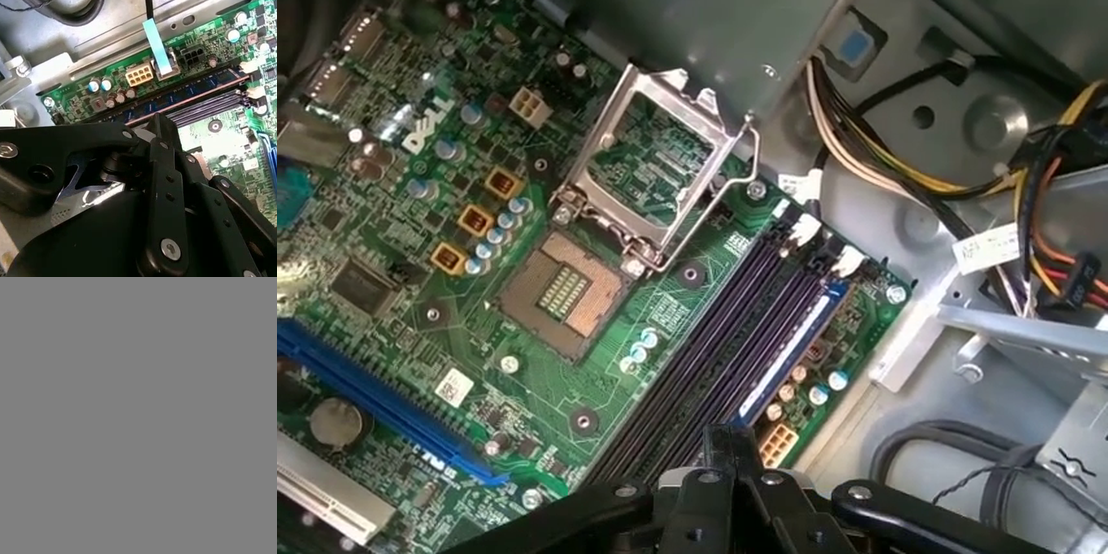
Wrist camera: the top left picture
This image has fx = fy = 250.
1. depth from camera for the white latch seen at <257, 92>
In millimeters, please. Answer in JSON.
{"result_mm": 173}
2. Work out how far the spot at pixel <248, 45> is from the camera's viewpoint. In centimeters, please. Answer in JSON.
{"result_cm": 17.5}
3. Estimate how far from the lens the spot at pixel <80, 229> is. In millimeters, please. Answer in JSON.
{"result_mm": 65}
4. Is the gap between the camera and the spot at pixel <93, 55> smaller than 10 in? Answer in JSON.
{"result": true}
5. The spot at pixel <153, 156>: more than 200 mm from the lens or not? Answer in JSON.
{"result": false}
